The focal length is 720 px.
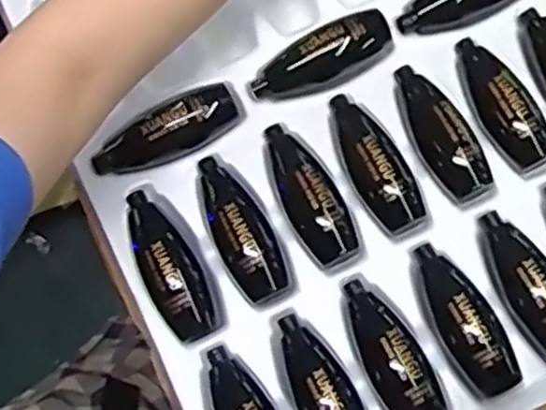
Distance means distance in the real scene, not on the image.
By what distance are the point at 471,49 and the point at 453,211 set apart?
11.9 cm

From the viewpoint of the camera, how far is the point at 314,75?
0.506 metres

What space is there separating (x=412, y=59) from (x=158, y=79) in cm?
18.2

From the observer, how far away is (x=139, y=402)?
661 mm

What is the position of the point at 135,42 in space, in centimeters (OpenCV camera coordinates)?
(-7.4, -8.7, 38.9)

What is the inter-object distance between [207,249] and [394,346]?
0.139 metres

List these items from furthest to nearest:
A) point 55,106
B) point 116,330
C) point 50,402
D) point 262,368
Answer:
point 116,330 → point 50,402 → point 262,368 → point 55,106

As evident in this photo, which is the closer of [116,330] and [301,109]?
[301,109]

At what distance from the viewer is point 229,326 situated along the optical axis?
476 mm

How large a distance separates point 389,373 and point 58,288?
3.486ft

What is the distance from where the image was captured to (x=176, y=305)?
45.9 centimetres

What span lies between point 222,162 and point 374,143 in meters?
0.103

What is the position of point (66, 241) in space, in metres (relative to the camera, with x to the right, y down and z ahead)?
(-0.405, 0.071, 1.431)

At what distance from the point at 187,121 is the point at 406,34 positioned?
6.68 inches

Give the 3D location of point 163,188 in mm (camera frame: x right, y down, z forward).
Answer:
(-75, -11, 495)

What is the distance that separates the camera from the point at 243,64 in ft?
1.689

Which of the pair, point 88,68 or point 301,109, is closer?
point 88,68

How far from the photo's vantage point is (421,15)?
51.6 cm

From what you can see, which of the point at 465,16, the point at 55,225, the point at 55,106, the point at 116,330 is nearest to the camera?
the point at 55,106

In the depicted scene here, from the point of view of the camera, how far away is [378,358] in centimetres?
50.0

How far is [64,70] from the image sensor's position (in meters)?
0.362

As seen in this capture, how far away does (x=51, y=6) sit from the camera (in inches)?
14.61

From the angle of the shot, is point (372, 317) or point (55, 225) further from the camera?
point (55, 225)
